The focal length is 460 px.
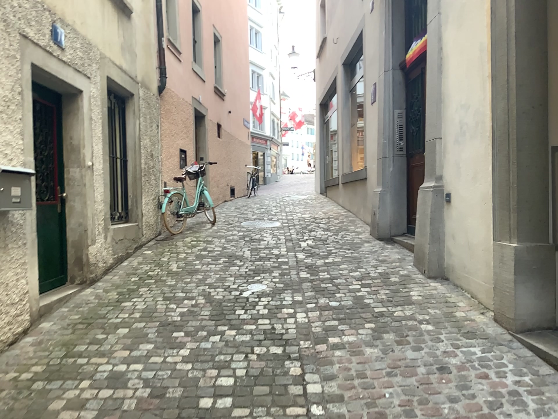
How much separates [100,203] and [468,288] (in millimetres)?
3641

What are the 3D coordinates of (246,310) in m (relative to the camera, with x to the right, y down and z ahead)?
(-0.23, 0.82, 3.79)

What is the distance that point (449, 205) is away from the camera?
14.2 feet

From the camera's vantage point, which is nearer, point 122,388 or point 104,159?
point 122,388

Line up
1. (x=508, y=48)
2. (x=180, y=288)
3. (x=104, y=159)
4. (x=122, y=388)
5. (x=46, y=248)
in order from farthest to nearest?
(x=104, y=159) → (x=180, y=288) → (x=46, y=248) → (x=508, y=48) → (x=122, y=388)

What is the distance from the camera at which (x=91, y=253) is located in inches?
182

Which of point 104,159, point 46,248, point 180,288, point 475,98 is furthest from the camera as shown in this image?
point 104,159

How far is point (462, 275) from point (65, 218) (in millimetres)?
3717

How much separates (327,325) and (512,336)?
123 centimetres

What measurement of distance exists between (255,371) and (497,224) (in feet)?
6.37

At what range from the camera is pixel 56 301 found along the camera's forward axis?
3.98 meters

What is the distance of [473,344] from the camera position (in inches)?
116

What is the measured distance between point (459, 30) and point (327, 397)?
3.30 m

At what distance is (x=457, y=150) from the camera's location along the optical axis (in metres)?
4.09

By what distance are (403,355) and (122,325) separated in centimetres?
203

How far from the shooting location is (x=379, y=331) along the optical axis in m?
3.25

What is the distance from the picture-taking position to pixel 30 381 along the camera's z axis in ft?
8.65

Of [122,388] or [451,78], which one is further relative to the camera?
[451,78]

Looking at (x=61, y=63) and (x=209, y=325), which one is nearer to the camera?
(x=209, y=325)

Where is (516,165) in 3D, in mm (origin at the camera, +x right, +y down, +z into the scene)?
(1621, -293, 3107)

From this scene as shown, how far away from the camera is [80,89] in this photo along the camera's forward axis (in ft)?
14.6

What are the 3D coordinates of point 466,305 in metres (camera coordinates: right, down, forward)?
(1.51, 0.75, 3.65)

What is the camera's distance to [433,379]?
2.56m
